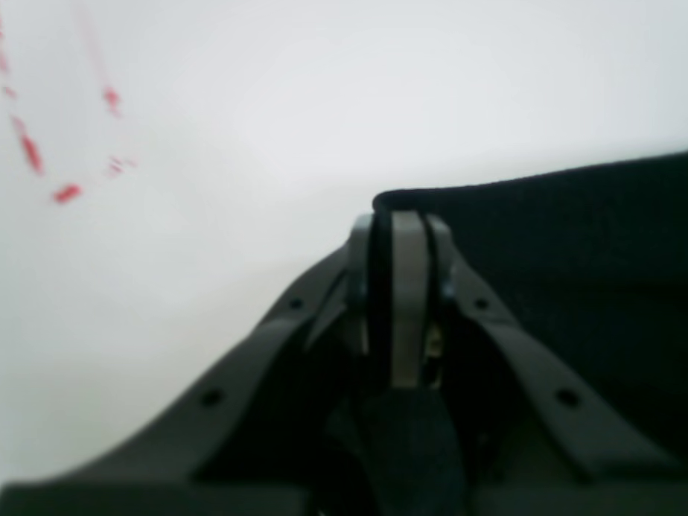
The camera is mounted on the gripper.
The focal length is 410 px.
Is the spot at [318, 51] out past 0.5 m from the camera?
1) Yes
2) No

2) No

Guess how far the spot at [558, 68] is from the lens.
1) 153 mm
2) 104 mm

1) 153 mm

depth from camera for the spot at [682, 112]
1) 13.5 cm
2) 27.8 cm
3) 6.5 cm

1) 13.5 cm

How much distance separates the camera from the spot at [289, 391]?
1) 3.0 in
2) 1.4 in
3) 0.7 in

1) 3.0 in

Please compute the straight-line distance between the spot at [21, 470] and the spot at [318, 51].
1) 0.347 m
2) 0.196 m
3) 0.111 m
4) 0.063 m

1) 0.347 m

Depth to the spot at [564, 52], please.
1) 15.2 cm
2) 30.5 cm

1) 15.2 cm

